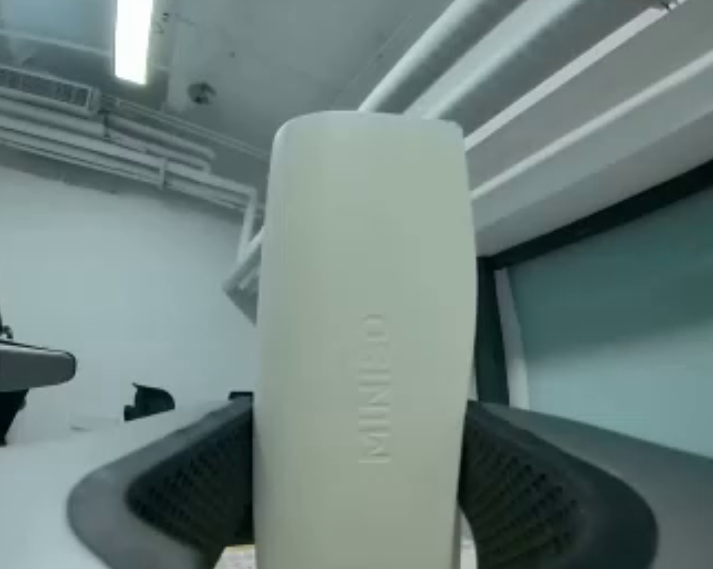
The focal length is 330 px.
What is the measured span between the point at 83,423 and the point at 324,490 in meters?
2.849

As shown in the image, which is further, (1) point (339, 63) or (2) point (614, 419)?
(1) point (339, 63)

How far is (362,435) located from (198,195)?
288.9 cm

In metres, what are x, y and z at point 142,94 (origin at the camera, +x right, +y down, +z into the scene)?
(-1.713, -1.452, 2.135)

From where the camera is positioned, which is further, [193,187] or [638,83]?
[193,187]

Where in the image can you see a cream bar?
(364, 401)

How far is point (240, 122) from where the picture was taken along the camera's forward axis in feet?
8.301

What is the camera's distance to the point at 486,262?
146.7cm

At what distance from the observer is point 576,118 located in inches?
33.73

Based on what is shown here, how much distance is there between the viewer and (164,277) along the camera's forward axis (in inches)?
99.12

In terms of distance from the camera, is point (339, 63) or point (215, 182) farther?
point (215, 182)

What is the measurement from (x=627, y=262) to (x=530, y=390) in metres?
0.628

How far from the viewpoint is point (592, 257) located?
1113mm

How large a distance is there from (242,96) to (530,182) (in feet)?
7.310

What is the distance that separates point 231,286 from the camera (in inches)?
104.42

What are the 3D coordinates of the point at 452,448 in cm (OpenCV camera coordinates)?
(2.6, 4.6, 8.8)

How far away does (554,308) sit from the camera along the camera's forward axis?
123.2cm

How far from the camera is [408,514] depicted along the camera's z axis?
0.086m
